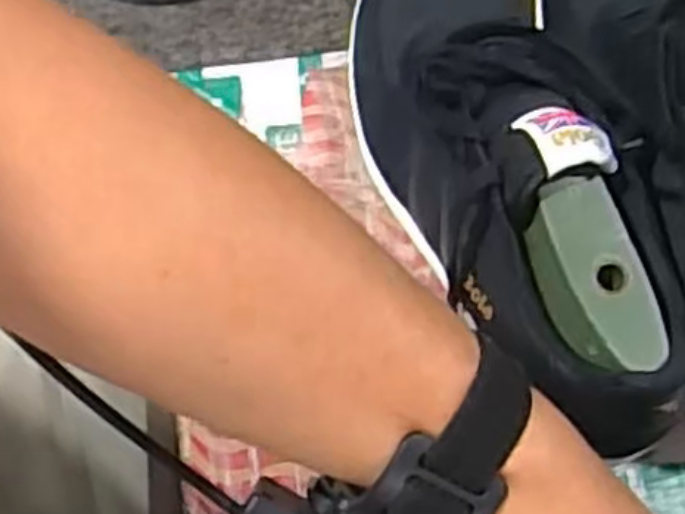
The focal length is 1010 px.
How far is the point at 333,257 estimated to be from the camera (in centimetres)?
27.7

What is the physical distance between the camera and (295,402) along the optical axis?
0.924ft

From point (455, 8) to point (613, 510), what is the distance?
29.7cm

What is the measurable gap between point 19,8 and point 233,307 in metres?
0.091

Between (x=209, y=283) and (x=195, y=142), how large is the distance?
3.7 cm

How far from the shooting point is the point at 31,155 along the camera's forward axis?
0.815 ft

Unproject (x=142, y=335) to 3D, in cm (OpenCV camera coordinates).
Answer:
(-5.4, 2.1, 27.1)

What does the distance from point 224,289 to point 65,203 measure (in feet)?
0.147

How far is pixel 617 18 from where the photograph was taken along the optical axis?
0.492 m

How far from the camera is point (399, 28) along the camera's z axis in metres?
0.523

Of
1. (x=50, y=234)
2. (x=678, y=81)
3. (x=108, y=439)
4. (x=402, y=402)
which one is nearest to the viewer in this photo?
(x=50, y=234)

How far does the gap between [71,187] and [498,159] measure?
221mm

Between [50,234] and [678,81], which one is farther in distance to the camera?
[678,81]

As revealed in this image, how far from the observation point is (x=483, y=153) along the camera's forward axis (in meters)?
0.432

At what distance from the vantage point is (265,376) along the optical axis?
0.277 m

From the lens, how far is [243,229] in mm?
264

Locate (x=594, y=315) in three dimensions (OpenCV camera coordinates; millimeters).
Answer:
(101, 24, 400)

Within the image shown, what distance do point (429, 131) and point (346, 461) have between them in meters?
0.200

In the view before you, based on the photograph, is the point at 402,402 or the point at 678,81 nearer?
the point at 402,402

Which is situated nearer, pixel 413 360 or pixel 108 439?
pixel 413 360

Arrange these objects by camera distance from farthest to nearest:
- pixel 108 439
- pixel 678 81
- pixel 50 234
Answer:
pixel 108 439
pixel 678 81
pixel 50 234

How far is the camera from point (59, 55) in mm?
257

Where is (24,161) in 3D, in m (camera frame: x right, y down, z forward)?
(-0.077, -0.023, 0.249)
